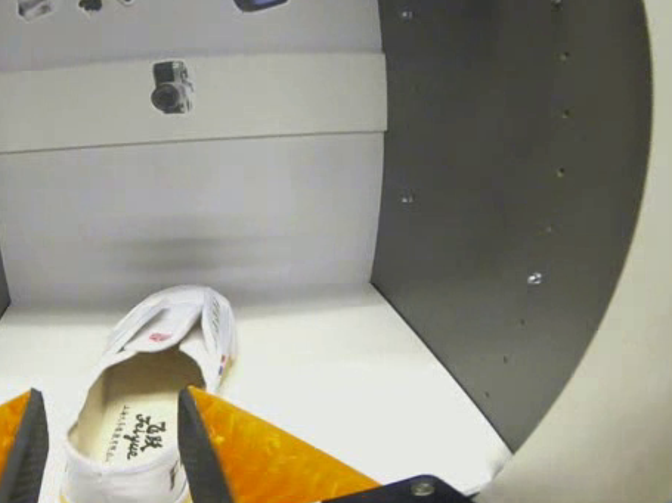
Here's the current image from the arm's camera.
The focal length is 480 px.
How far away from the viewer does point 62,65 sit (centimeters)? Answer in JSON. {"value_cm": 29.6}
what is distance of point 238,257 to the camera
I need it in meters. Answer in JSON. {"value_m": 0.402}
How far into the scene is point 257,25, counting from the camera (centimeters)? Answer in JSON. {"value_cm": 33.4}
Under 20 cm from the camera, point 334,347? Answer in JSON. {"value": false}
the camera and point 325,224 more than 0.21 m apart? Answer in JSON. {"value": true}
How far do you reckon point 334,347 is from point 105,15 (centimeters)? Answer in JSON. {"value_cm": 33.3}
